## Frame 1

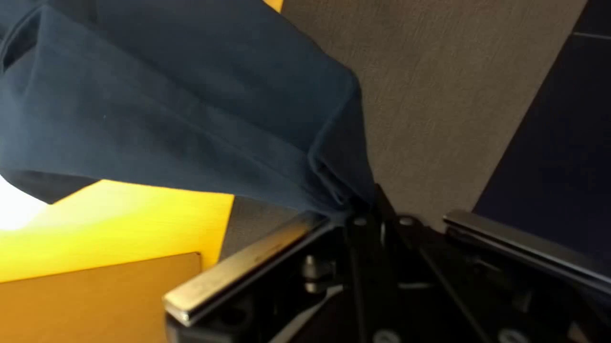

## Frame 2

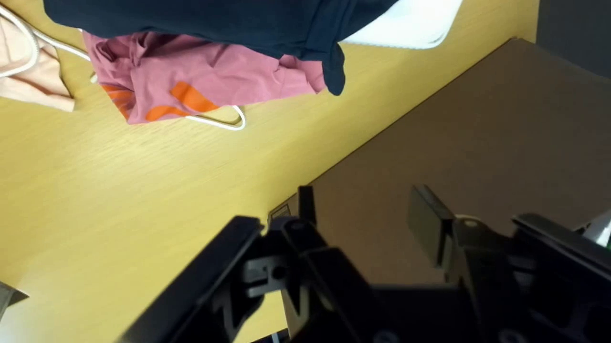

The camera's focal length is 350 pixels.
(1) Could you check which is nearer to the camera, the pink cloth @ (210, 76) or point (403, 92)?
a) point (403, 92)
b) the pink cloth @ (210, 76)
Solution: b)
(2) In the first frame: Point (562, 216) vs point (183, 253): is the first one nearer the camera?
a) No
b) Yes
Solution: a)
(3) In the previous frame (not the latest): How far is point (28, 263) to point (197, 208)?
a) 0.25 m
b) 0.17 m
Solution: a)
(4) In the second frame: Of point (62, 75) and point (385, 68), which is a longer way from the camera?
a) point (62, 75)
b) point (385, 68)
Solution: b)
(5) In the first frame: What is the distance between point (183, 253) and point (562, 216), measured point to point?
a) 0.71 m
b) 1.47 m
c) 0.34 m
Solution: b)
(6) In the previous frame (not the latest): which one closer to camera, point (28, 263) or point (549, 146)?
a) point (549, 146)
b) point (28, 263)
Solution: b)
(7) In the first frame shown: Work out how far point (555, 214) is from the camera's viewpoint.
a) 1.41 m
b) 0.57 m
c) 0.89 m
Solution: a)
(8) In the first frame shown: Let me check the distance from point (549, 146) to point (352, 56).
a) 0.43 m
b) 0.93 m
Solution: b)
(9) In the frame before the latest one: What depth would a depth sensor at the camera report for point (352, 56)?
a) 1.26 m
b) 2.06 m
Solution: a)
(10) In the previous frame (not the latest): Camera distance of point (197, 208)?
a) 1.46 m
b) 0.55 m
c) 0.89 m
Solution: b)
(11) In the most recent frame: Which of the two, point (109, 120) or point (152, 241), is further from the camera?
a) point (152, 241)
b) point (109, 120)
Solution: a)
